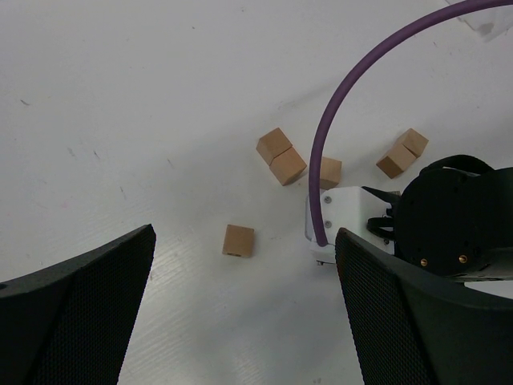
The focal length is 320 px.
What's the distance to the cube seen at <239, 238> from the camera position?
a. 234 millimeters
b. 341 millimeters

b. 341 millimeters

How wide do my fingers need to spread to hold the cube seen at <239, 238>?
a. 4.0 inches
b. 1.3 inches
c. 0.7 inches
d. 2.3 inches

b. 1.3 inches

